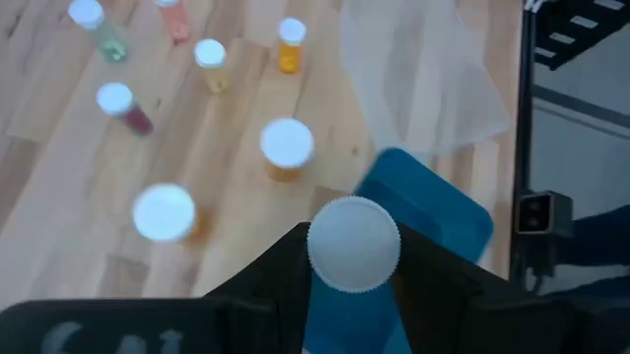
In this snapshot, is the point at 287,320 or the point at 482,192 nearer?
the point at 287,320

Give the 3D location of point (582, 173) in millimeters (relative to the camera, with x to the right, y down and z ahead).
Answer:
(1167, -30, 1391)

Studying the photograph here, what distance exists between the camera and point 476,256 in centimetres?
28.1

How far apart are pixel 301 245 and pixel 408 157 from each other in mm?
226

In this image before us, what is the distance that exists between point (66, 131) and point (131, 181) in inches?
3.24

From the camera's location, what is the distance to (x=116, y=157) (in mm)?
314

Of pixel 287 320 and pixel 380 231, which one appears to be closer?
pixel 287 320

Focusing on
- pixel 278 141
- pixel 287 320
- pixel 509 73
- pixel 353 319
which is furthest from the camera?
pixel 509 73

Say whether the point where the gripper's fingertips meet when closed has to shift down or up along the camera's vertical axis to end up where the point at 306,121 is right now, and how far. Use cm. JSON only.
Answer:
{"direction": "up", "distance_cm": 8.5}

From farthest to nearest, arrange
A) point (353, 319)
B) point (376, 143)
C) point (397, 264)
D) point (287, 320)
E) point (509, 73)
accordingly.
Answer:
point (509, 73) > point (376, 143) > point (353, 319) > point (397, 264) > point (287, 320)

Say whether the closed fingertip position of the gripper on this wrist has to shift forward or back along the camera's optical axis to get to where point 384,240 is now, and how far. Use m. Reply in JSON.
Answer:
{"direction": "back", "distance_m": 0.020}

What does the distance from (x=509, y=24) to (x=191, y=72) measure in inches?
17.08

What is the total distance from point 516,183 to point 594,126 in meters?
1.529

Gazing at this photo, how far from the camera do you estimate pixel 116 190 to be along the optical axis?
30.7 centimetres

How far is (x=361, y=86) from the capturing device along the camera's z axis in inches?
14.96

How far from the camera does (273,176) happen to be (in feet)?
1.052

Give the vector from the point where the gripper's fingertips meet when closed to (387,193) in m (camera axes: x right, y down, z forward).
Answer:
(0.066, -0.005, 0.242)

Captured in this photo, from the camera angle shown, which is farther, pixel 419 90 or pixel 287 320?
pixel 419 90

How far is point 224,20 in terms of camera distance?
1.217 feet

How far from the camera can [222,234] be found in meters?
0.313

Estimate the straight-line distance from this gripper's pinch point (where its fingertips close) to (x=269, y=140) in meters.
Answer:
0.180

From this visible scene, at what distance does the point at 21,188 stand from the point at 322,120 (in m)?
0.299

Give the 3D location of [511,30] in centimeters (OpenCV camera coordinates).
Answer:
(27.2, -21.1, 44.4)

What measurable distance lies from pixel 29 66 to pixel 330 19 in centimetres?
32.9

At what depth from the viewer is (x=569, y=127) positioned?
1.443 metres

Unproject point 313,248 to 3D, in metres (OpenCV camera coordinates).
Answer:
(-0.001, 0.019, 0.091)

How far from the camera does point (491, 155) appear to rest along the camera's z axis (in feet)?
1.267
